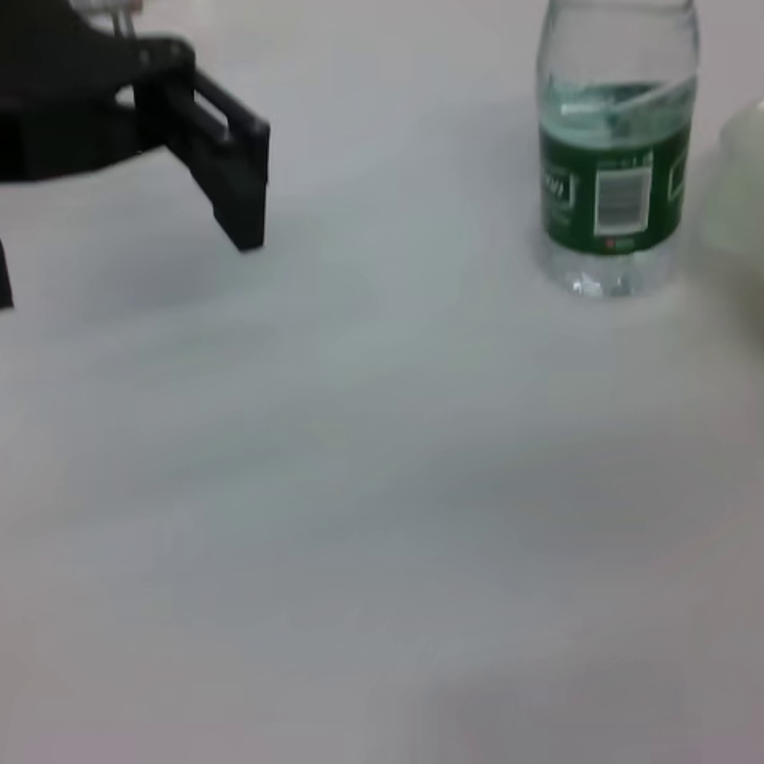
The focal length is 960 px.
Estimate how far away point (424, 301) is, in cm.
44.5
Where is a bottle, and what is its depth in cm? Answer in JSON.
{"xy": [618, 159], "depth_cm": 37.0}
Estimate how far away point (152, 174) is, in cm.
55.3
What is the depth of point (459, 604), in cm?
33.5
